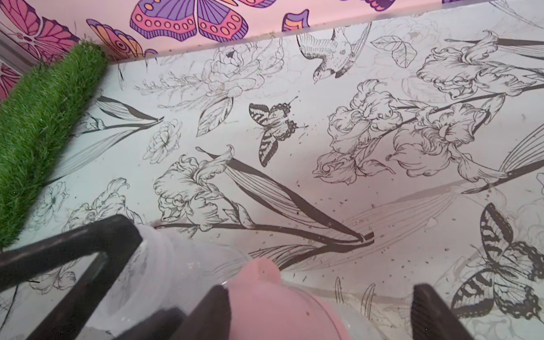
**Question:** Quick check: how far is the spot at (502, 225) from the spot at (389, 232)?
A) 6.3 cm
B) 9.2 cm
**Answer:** B

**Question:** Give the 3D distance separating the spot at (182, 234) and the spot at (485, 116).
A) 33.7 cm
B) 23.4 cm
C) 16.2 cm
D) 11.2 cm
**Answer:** A

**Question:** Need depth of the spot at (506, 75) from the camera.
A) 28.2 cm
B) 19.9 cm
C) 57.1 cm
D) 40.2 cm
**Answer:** A

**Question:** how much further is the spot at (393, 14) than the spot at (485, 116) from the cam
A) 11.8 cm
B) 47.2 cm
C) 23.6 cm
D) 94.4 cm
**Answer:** A

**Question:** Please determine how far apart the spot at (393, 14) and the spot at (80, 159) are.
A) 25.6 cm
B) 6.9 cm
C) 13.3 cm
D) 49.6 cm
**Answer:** D

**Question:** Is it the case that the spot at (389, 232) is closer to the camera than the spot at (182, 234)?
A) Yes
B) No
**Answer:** A

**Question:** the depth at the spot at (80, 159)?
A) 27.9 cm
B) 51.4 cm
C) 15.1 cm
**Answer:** B

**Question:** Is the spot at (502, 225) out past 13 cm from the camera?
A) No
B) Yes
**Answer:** B

